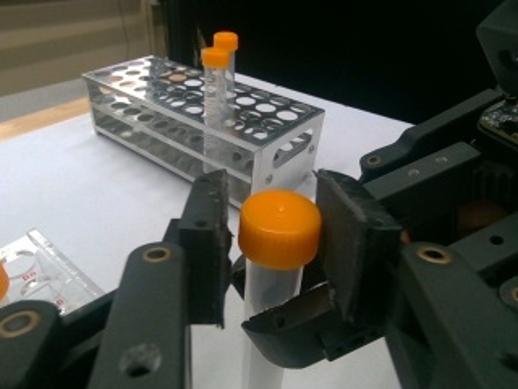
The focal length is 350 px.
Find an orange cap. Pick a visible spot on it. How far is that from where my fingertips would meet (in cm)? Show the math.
Where the fingertips would meet: pixel (267, 200), depth ~ 11.2 cm
Orange cap: pixel (280, 222), depth ~ 9.0 cm
Ahead = object depth - fingertip depth = 9.0 - 11.2 = -2.2 cm
Right of the fingertips ~ 0.2 cm
Down from the fingertips ~ 0.5 cm
Total distance = sqrt(ahead**2 + right**2 + down**2) = sqrt((-2.2)**2 + 0.2**2 + 0.5**2) = 2.3 cm
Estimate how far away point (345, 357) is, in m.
0.21
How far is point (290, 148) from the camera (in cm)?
30.1
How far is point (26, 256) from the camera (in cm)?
17.1
